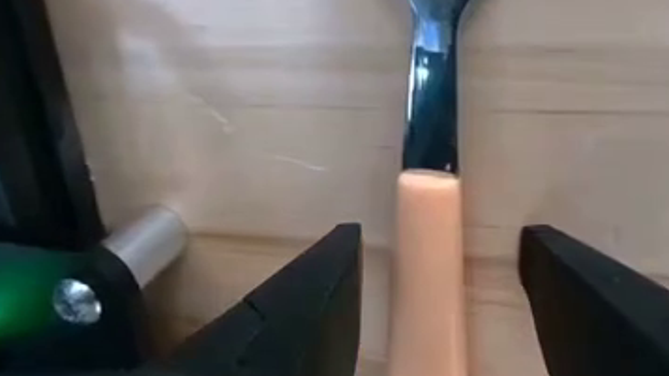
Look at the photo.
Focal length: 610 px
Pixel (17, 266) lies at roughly 12.0 centimetres from the camera.
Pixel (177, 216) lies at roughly 12.5 centimetres from the camera.
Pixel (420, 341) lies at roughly 10.3 centimetres from the camera.
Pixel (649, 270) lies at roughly 9.4 centimetres from the camera.
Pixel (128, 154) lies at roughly 12.2 centimetres from the camera.
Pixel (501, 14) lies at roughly 8.4 centimetres from the camera.
